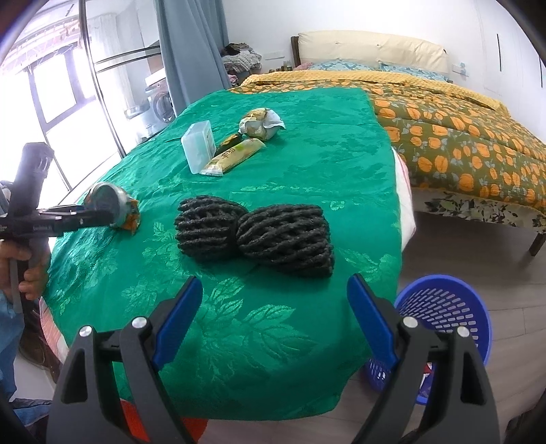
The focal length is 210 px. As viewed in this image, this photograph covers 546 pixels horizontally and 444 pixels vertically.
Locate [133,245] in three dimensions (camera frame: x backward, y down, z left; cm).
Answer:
(-19.0, 2.1, 15.1)

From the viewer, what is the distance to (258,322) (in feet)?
0.393

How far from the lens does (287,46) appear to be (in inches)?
70.46

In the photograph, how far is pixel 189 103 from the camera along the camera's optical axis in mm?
1540

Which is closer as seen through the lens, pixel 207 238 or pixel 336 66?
pixel 207 238

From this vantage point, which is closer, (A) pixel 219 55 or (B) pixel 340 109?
(B) pixel 340 109

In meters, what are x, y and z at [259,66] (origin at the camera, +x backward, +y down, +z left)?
(-2.020, -1.946, 0.165)

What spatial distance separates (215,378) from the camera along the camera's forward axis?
3.83 inches

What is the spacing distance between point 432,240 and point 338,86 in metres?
0.738

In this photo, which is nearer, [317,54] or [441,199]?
[441,199]

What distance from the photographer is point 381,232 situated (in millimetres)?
148

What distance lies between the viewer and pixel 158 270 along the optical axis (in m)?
0.160

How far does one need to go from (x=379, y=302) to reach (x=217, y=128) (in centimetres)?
49.5

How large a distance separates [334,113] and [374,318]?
1.539 ft

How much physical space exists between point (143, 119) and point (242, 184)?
3.117 meters

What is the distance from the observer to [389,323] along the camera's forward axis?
6.9cm

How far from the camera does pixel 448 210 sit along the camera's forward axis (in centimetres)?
51.4

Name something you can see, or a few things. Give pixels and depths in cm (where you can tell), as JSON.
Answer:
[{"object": "crumpled wrapper", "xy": [261, 125], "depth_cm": 31.3}, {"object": "blue slotted basket", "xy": [443, 314], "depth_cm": 34.4}, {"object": "orange-patterned quilt", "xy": [460, 136]}, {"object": "yellow wrapper", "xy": [235, 155], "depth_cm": 27.4}]
